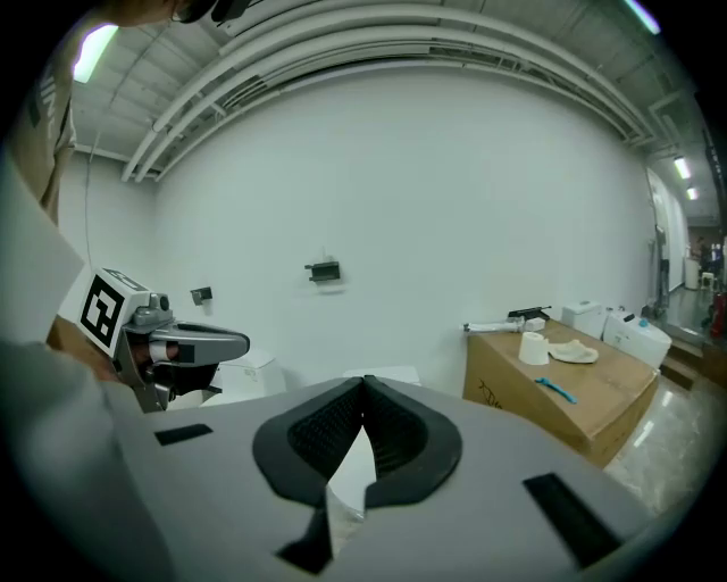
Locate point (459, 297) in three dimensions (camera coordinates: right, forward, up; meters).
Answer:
(0.534, 0.899, -0.019)

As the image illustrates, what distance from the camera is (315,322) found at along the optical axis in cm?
103.4

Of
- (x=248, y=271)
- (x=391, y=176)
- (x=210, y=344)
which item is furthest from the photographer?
(x=248, y=271)

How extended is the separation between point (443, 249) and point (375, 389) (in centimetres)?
93.5

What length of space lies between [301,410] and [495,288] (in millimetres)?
1127

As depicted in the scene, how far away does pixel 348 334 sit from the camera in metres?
1.017

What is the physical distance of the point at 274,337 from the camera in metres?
1.097

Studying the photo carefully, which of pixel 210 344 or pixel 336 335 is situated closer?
pixel 210 344

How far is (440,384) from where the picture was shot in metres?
0.996

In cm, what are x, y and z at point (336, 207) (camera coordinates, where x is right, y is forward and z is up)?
(-16.1, 90.7, 49.1)

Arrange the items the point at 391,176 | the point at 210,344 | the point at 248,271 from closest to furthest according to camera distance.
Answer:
the point at 210,344
the point at 391,176
the point at 248,271

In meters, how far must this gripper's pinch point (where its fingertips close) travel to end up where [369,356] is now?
0.974

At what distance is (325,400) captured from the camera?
2.92 inches

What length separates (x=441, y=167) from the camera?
797 millimetres

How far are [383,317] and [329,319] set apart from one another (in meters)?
0.321

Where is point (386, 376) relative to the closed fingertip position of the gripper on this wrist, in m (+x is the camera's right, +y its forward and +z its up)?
(0.117, 0.713, -0.369)

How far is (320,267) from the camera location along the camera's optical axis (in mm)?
960

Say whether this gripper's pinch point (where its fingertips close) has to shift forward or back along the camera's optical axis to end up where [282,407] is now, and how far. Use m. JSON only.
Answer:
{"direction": "back", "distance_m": 0.043}

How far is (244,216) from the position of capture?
3.244ft

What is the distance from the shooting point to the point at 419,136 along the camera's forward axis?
2.552 ft

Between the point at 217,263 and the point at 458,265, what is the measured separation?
167.3 centimetres

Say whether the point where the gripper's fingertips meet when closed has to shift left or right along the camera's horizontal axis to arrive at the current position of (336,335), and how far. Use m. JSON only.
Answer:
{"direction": "left", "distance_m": 0.167}

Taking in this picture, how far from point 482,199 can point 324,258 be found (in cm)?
97.7

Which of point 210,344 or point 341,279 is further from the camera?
point 341,279

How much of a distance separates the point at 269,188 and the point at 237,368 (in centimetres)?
114.6

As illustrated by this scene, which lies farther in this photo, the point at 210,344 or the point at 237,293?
the point at 237,293

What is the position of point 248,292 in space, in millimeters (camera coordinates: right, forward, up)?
(-824, 1074, 8)
